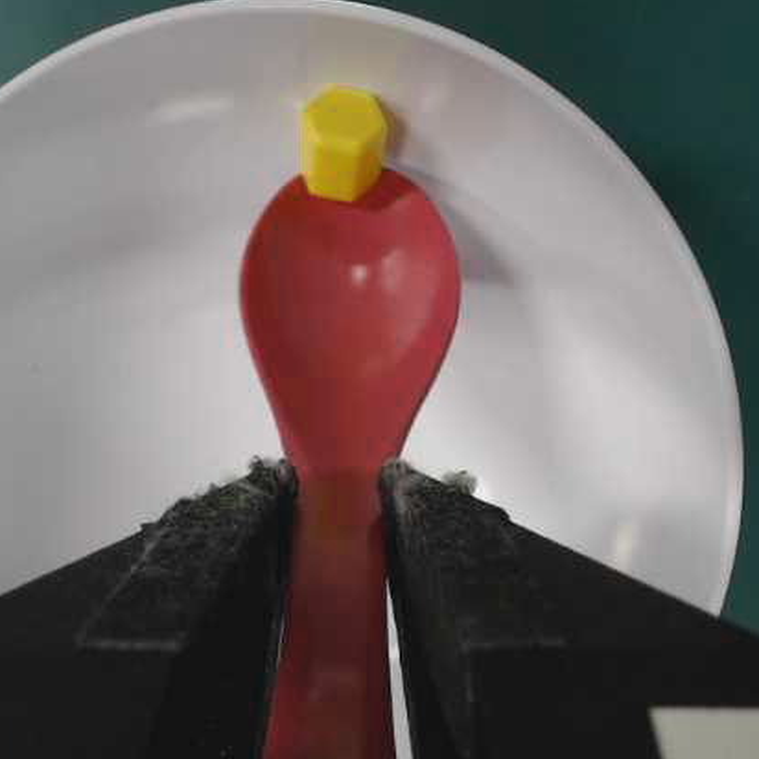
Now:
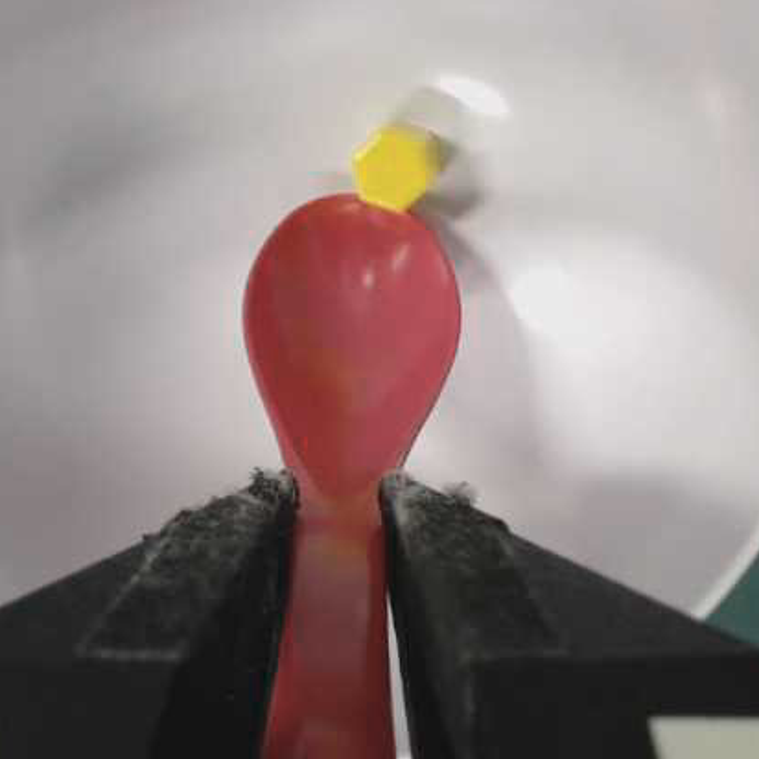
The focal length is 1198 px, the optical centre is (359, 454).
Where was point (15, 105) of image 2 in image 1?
[2, 292]
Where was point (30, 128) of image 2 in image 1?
[13, 312]
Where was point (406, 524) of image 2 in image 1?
on the gripper
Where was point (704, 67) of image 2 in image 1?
[626, 316]
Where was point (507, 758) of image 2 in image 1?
on the gripper
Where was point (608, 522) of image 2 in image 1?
hidden
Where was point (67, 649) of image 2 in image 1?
on the gripper
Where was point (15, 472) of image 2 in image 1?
out of view
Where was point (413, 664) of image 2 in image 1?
on the gripper
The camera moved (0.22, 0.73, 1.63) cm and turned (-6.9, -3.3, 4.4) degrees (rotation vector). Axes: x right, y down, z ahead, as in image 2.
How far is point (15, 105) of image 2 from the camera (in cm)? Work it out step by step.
Match in image 1: (2, 292)
Lens distortion: small
Without the rotation = (2, 292) rotated by (6.9, 3.3, -4.4) degrees = (52, 172)
Disparity in y = 172 - 105 = 67 px
Pixels from centre = 172 - 454 = -282 px
Depth = (focal length * move down - pixels from centre * move ahead) / disparity = (1198 * 0.73 - (-282) * 1.63) / 67 = (874.54 - (-459.66)) / 67 = 1334.2 / 67 = 19.9 cm
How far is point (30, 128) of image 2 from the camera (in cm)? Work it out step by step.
Match in image 1: (13, 312)
Lens distortion: small
Without the rotation = (13, 312) rotated by (6.9, 3.3, -4.4) degrees = (65, 191)
Disparity in y = 191 - 128 = 63 px
Pixels from centre = 191 - 454 = -263 px
Depth = (focal length * move down - pixels from centre * move ahead) / disparity = (1198 * 0.73 - (-263) * 1.63) / 63 = (874.54 - (-428.69)) / 63 = 1303.23 / 63 = 20.7 cm
